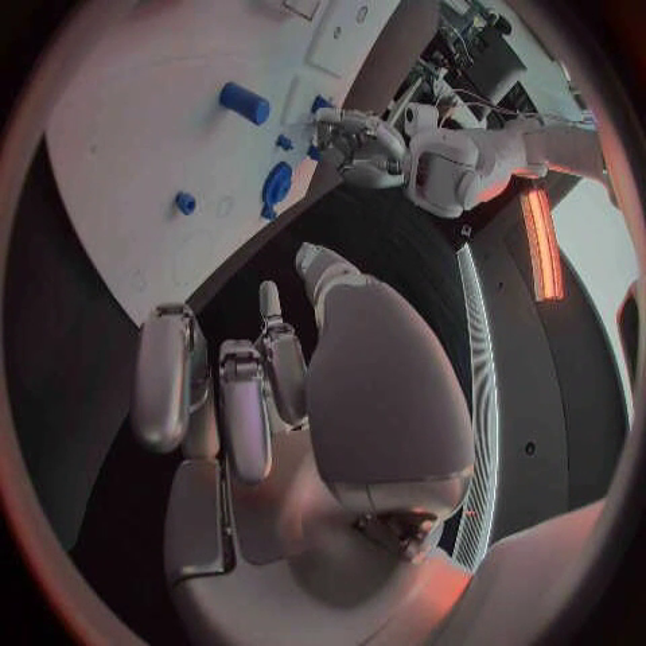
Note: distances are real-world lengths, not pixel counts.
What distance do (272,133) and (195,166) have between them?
4.07 inches

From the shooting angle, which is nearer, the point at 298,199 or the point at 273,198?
the point at 273,198

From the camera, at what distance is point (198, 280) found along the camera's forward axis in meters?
0.213

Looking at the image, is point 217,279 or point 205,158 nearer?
point 205,158

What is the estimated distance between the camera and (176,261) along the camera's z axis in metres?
0.153

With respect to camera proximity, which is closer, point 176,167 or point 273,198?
point 176,167

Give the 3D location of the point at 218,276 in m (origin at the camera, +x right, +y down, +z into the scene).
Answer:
(-0.173, -0.065, 0.287)

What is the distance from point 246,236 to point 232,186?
0.107 meters

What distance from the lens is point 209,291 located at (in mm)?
281

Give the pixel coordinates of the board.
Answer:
(121,135)

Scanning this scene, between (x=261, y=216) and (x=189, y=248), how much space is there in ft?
0.485

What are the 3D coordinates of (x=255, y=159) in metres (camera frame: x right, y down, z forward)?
(-0.072, -0.151, 0.171)

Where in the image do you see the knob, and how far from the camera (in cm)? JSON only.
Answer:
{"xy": [276, 183], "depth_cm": 23.0}

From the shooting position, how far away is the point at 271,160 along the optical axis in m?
0.199

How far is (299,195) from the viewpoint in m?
0.373

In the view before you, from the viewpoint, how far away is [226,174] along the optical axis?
14.8 centimetres

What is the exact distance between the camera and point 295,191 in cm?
33.7

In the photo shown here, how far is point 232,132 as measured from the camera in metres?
0.117

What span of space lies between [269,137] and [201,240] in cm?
12.4
